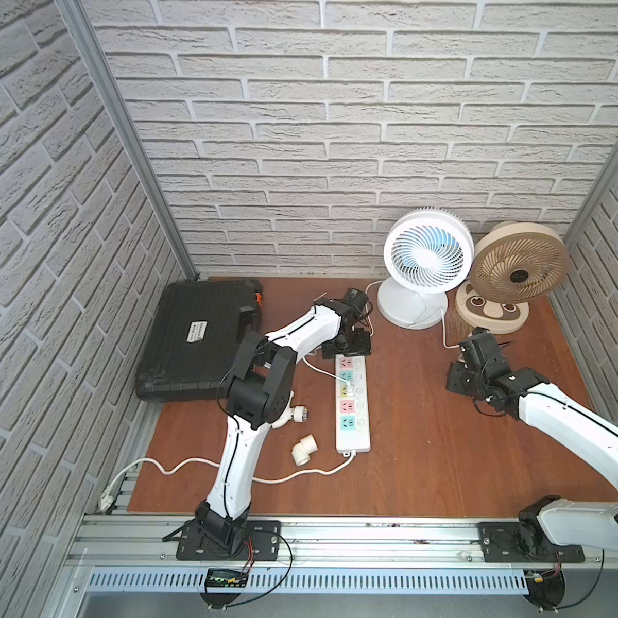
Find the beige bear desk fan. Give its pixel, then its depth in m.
(514, 266), 0.923 m
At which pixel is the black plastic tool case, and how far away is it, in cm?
(201, 335), 98.6 cm
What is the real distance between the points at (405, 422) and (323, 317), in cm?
38.0
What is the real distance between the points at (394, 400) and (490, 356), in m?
0.355
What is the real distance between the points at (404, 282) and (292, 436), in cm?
48.1
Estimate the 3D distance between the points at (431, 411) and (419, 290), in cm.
31.3
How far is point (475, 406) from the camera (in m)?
0.761
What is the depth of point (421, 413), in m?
0.948
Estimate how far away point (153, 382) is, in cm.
89.6
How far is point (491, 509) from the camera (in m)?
0.803
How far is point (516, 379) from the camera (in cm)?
61.7
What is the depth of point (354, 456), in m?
0.850
